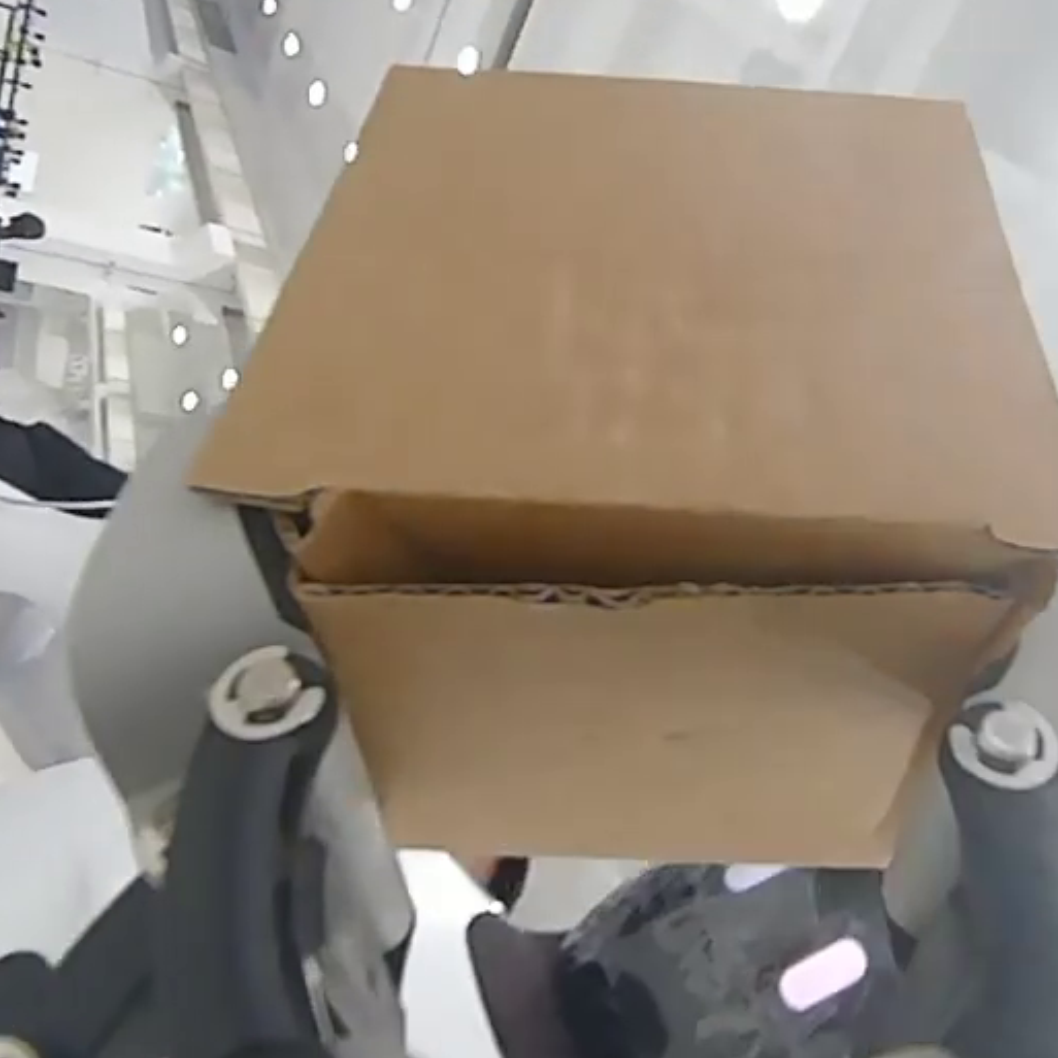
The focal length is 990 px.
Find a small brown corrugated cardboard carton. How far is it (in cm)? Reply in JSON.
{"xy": [658, 438], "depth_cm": 9.3}
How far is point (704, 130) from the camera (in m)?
0.127
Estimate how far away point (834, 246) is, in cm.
11.4
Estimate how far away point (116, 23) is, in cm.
741.5
